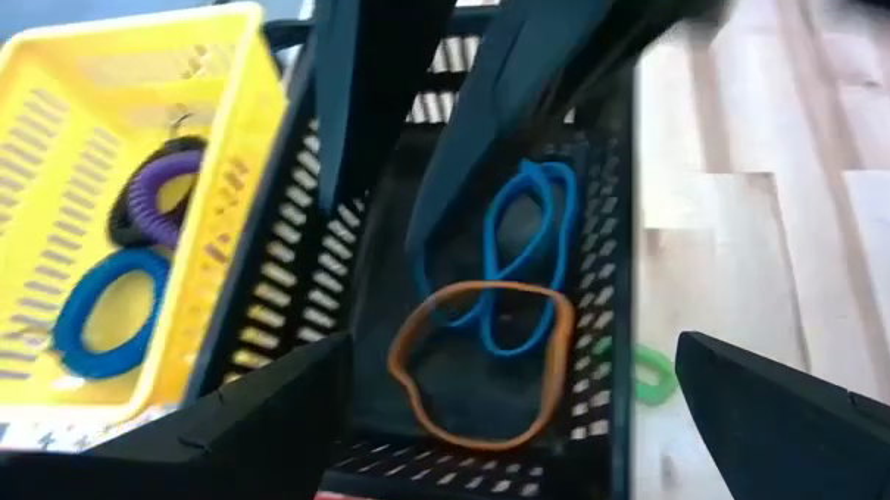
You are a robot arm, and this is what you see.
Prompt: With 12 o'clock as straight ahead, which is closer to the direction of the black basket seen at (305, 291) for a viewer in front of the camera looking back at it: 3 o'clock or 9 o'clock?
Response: 3 o'clock

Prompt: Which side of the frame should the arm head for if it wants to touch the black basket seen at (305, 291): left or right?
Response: left

